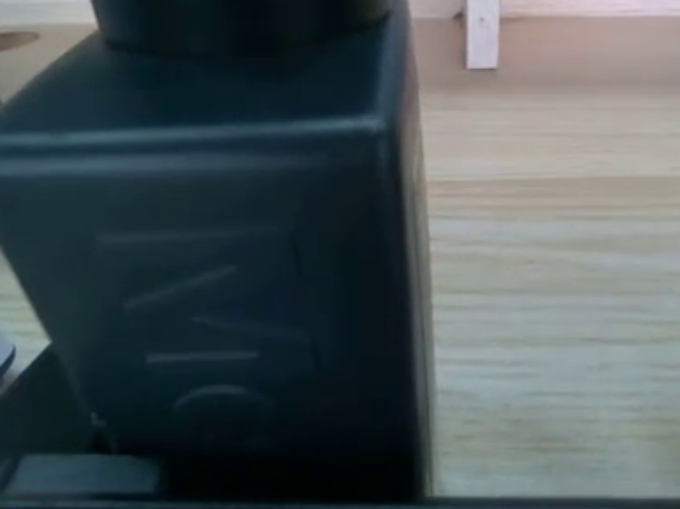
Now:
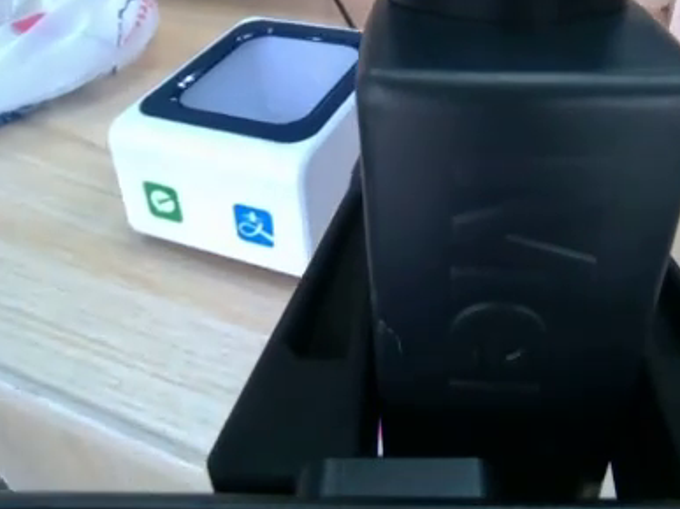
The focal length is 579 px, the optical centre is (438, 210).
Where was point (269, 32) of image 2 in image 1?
out of view
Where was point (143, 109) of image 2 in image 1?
out of view
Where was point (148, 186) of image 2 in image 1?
out of view
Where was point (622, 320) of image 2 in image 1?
on the gripper
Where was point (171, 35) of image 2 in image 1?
out of view
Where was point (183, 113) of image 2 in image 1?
out of view
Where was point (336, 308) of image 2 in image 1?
on the gripper
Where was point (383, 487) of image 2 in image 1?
on the gripper
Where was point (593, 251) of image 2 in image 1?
on the gripper
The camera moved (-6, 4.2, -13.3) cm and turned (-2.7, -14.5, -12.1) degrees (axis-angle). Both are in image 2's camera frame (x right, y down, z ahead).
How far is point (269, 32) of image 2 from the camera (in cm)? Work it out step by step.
Match in image 1: out of view, so can't triangulate
Estimated depth ~ 28.3 cm
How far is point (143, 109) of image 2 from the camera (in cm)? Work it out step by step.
Match in image 1: out of view, so can't triangulate
Estimated depth ~ 23.7 cm
